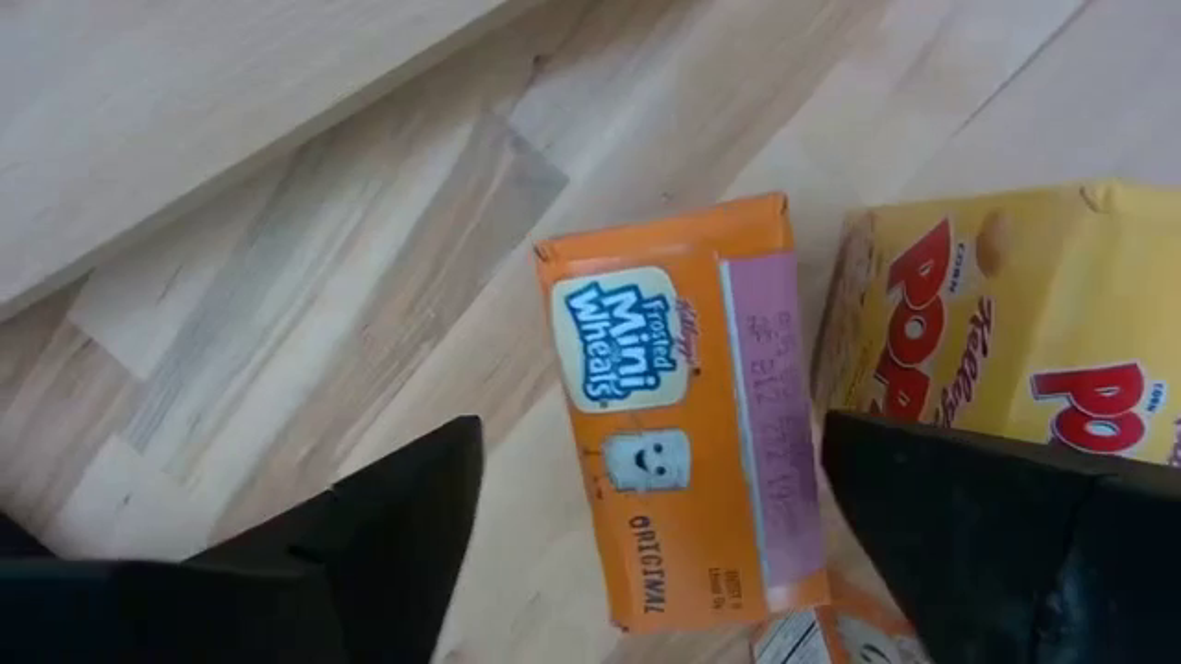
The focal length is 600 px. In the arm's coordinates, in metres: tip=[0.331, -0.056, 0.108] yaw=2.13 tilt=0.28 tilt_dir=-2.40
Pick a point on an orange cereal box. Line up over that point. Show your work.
Orange cereal box: pixel (670, 292)
Spot straight below the gripper: (651, 441)
Offset right in the image ≈ 0.002 m
Offset up in the image ≈ 0.028 m
Image right, in the arm's axes = (cos(yaw), sin(yaw)) = (cos(2.13), sin(2.13)) = (-0.531, 0.848)
Image up, in the arm's axes = (-sin(yaw), cos(yaw)) = (-0.848, -0.531)
Move = offset right × image right + offset up × image up = 0.002 × (-0.531, 0.848) + 0.028 × (-0.848, -0.531) = (-0.025, -0.013) m
New position = tip + move = (0.331, -0.056) + (-0.025, -0.013) = (0.306, -0.069) m
Distance to move = √((-0.025)² + (-0.013)²) = 0.028 m
Already lined up (within 0.02 m)? 0.028 ≥ 0.02, so no
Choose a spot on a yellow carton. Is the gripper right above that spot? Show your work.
Yellow carton: pixel (999, 329)
Spot straight below the gripper: (651, 441)
Offset right in the image ≈ 0.060 m
Offset up in the image ≈ 0.020 m
Image right, in the arm's axes = (cos(yaw), sin(yaw)) = (cos(2.13), sin(2.13)) = (-0.531, 0.848)
Image up, in the arm's axes = (-sin(yaw), cos(yaw)) = (-0.848, -0.531)
Move = offset right × image right + offset up × image up = 0.060 × (-0.531, 0.848) + 0.020 × (-0.848, -0.531) = (-0.049, 0.040) m
New position = tip + move = (0.331, -0.056) + (-0.049, 0.040) = (0.282, -0.016) m
Distance to move = √((-0.049)² + 0.040²) = 0.063 m
Lined up (within 0.02 m)? 0.063 ≥ 0.02, so no
